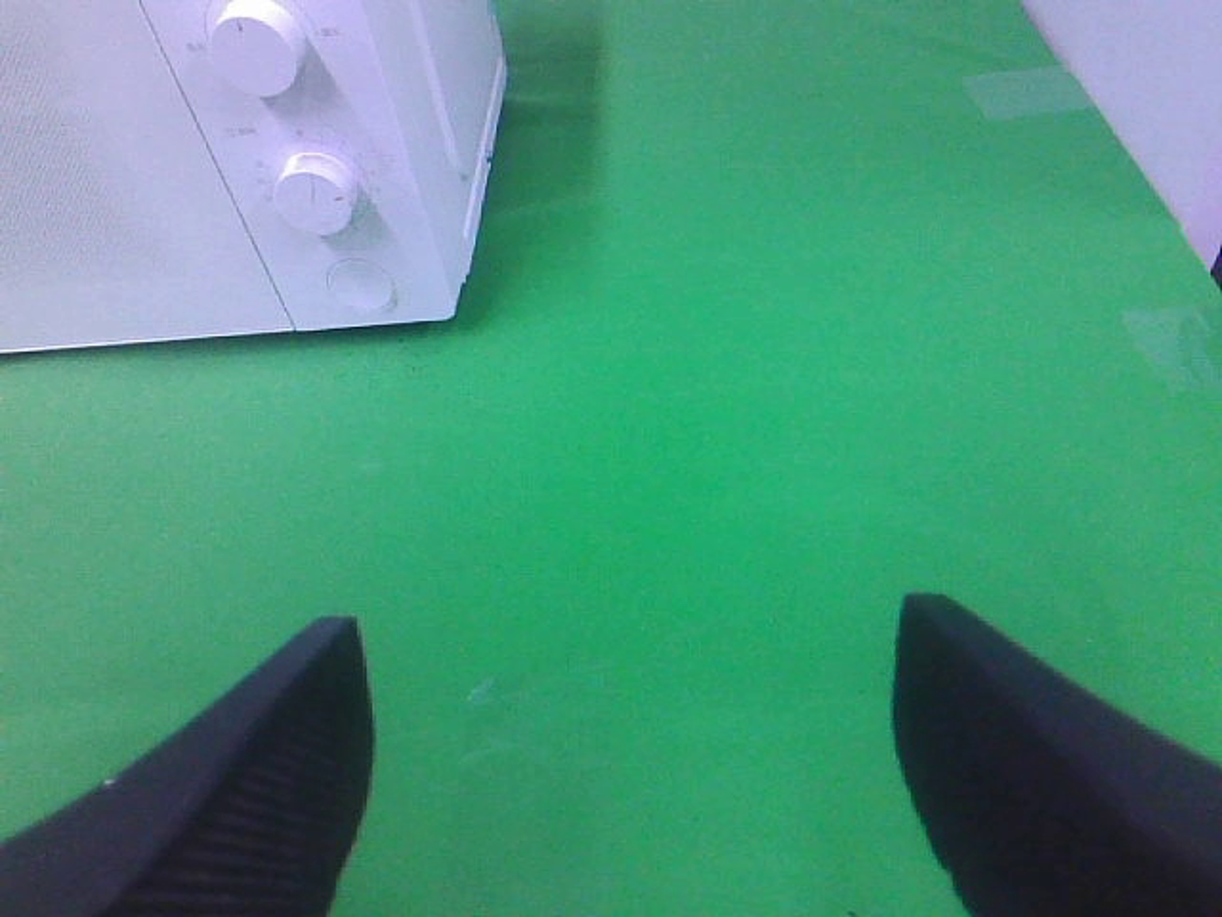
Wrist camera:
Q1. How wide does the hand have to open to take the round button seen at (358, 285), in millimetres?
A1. About 35 mm.

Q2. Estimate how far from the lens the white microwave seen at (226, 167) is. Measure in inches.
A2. About 18.2 in.

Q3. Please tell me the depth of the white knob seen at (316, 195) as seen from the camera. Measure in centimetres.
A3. About 45.3 cm.

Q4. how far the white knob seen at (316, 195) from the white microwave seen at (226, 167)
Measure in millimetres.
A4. About 48 mm.

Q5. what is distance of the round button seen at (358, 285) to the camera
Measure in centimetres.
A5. About 51.4 cm.

